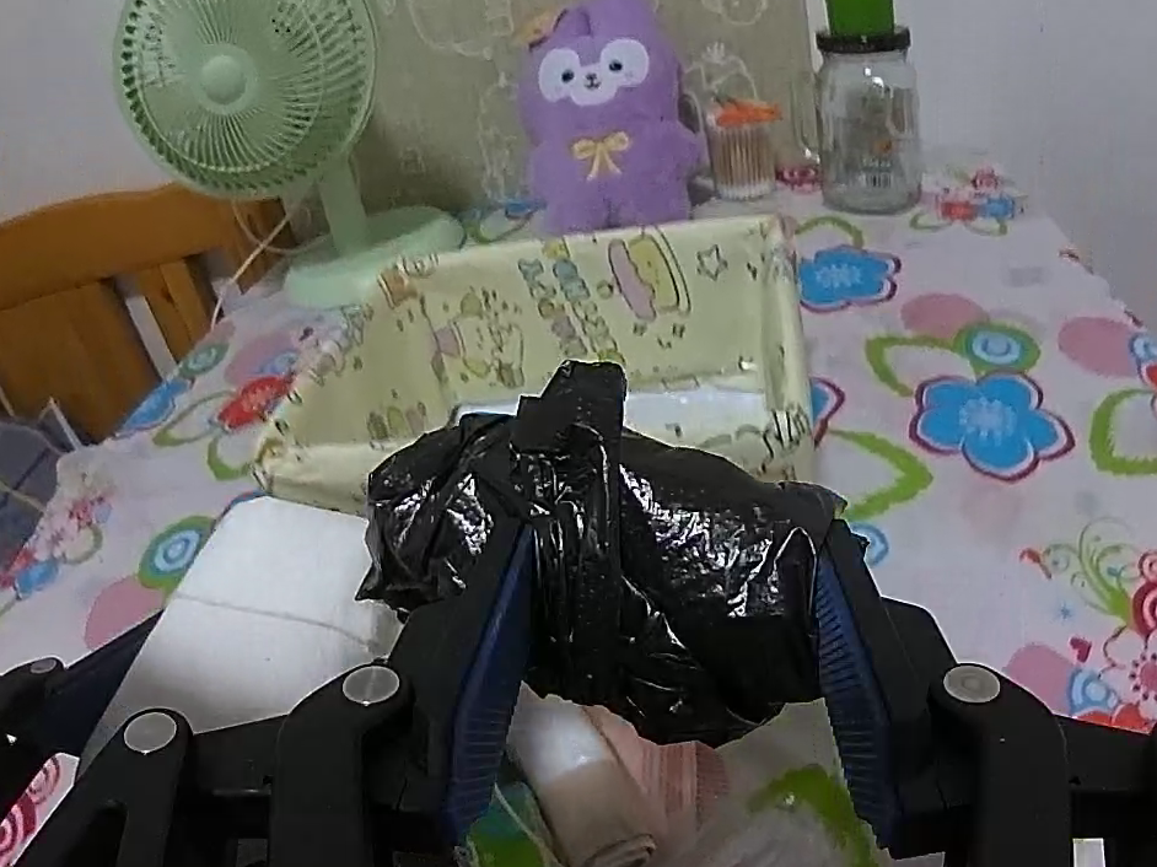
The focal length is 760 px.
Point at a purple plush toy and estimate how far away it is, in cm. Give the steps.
Location: (617, 159)
Opposite edges: (522, 119), (677, 101)
Size in the image = √((677 - 522)² + (119 - 101)²) = 156 px
True size ≈ 12.7 cm
Distance from the camera = focal length × true size / size in the image = 760 × 12.7 / 156 = 61.9 cm
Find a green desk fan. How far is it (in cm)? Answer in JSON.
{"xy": [248, 31], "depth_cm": 42.7}
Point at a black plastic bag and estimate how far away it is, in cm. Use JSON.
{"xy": [672, 591], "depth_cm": 10.8}
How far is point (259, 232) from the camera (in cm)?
70.6
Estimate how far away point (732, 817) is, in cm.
20.4
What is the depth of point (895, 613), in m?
0.091
